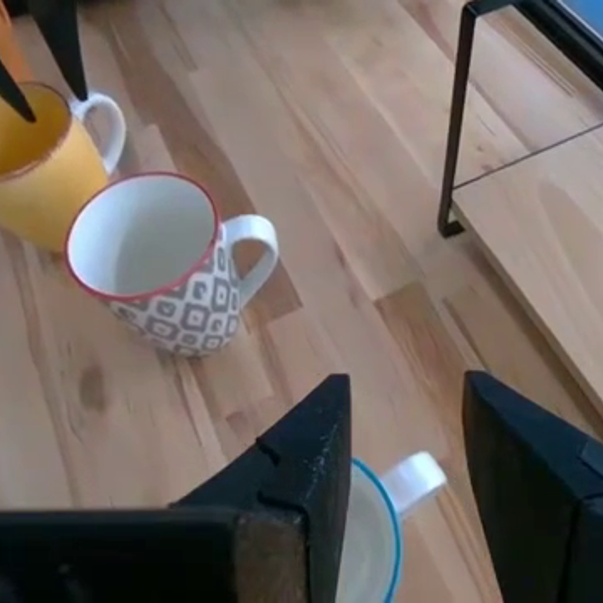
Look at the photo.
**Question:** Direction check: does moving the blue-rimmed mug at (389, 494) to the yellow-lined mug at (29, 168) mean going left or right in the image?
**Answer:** Left.

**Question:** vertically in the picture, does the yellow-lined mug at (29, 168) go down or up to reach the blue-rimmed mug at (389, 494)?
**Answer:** Down.

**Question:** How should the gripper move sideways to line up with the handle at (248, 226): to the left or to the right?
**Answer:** Left.

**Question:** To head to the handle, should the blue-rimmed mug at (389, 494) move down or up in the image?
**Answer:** Up.

